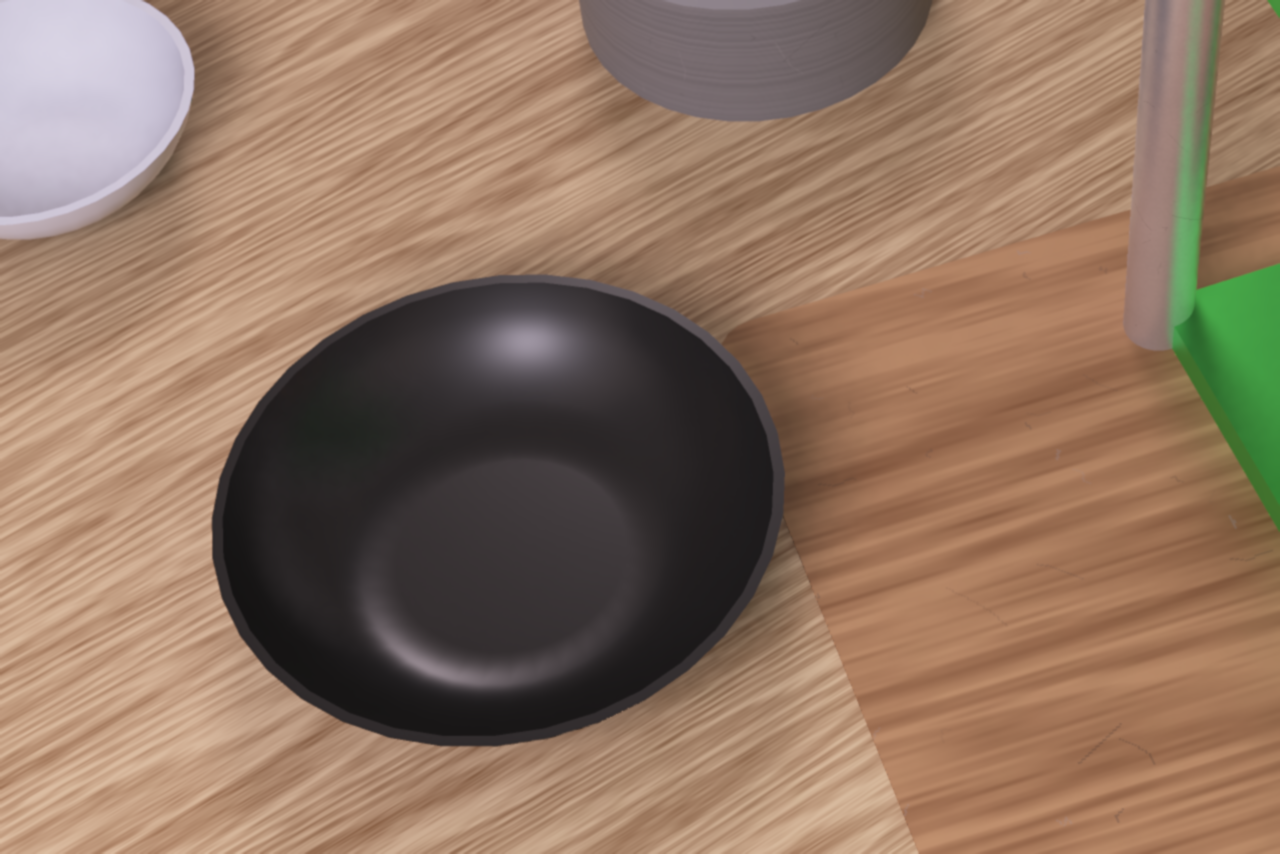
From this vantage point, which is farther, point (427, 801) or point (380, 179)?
point (380, 179)

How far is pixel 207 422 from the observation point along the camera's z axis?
778 mm

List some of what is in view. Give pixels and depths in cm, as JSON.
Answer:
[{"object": "bowl", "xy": [498, 510], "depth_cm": 74.3}]

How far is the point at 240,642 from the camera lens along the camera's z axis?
0.730 metres

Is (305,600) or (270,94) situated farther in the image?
(270,94)

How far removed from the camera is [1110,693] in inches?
27.22

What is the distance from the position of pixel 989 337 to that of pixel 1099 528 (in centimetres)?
7.3

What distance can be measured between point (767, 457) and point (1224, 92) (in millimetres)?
209

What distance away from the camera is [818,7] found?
79.4 centimetres

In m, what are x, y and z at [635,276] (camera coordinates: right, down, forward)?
(-0.001, -0.045, 0.795)

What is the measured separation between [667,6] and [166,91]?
165 millimetres

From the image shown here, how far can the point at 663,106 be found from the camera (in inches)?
32.88

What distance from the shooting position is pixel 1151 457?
2.411 ft

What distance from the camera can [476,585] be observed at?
0.729 metres

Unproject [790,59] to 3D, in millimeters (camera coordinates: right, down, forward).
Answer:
(46, -111, 808)

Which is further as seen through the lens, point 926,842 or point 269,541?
point 269,541

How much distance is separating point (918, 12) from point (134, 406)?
271mm

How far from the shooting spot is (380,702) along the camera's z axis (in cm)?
69.6
